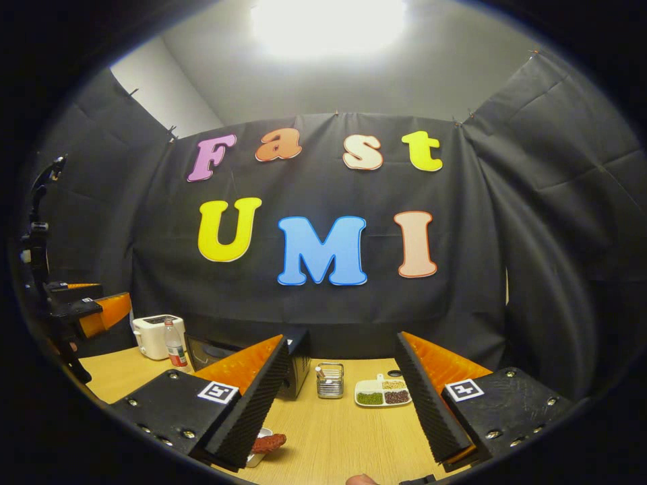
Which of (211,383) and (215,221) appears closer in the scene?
(211,383)

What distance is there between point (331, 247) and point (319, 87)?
243.8cm

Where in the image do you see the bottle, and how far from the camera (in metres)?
[176, 349], 0.472 metres

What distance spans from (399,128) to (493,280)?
1.02 metres

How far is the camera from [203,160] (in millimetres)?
1037

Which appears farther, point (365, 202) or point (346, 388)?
point (365, 202)

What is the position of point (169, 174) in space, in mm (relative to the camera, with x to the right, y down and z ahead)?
(-952, -475, 1015)

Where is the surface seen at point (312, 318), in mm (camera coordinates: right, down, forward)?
(-47, 336, 791)

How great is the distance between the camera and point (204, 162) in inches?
40.68

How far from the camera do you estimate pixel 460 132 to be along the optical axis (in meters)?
0.95

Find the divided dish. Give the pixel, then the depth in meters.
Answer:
[383, 393], 0.440 meters

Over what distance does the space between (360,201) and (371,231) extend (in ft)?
0.52

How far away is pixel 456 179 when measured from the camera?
2.856 ft

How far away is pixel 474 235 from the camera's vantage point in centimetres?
76.5

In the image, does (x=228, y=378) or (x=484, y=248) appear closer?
(x=228, y=378)

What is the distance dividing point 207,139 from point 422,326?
164.7cm

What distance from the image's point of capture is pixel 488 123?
0.74m

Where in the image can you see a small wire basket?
(330, 380)

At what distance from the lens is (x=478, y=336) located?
0.66 m

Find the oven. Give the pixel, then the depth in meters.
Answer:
(294, 370), 0.450 meters

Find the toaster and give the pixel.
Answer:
[153,335]

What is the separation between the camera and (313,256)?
840mm

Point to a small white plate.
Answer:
(257, 458)
